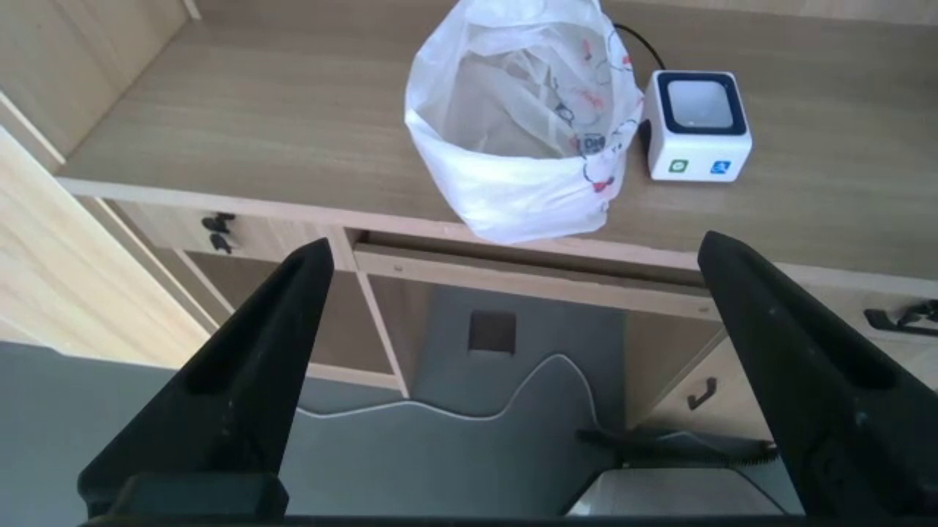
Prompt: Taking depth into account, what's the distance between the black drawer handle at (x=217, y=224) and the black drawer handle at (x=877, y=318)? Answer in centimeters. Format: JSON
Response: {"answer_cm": 75.1}

